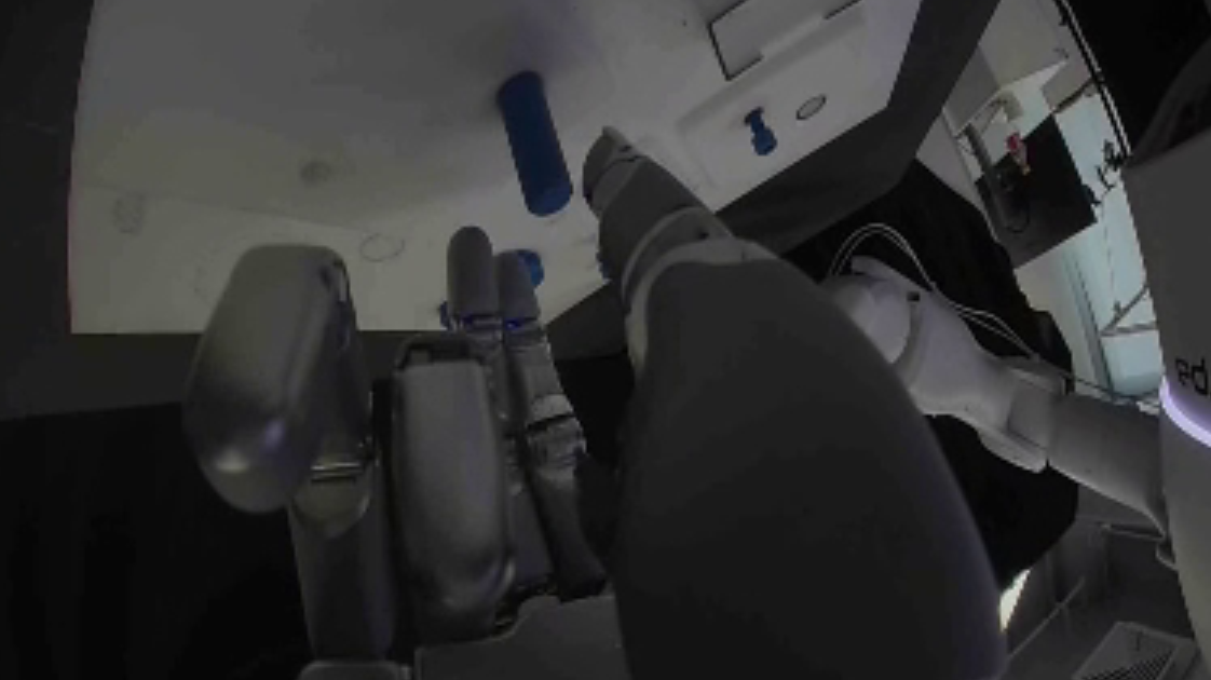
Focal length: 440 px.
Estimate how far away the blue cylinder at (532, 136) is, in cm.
12.4
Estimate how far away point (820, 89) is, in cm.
23.5
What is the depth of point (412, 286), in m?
0.23
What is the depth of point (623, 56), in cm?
16.2
